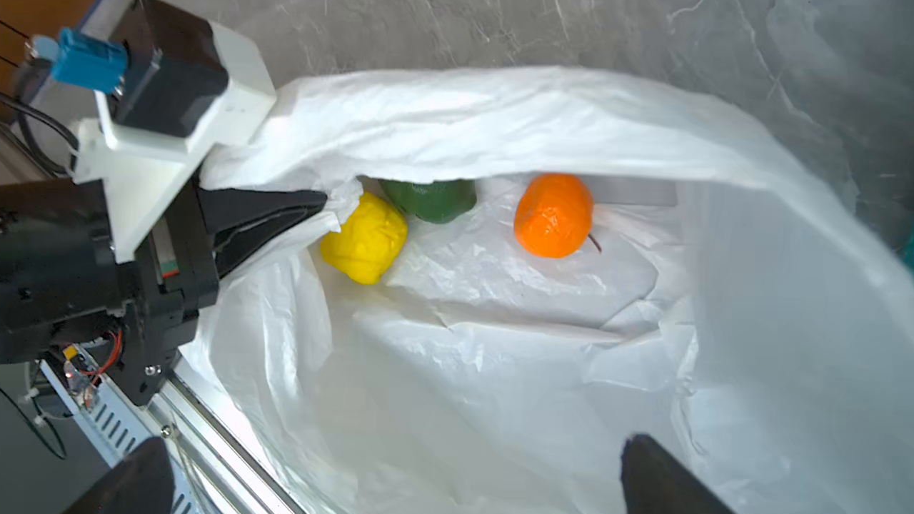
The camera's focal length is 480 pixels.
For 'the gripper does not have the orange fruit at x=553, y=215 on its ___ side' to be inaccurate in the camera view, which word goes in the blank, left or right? right
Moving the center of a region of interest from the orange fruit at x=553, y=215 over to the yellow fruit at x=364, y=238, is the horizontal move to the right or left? left
